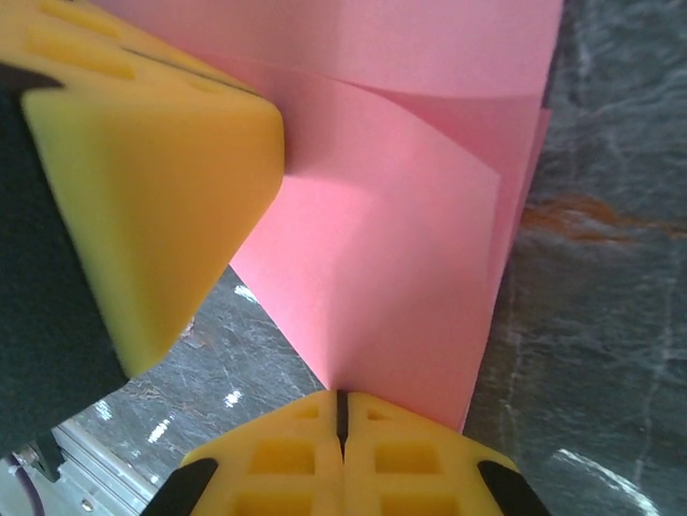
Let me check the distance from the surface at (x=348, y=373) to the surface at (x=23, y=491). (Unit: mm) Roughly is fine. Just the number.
410
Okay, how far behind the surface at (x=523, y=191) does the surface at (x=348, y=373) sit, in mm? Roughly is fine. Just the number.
31
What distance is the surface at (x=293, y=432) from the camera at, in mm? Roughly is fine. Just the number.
71
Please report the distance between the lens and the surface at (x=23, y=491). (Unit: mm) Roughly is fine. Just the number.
344
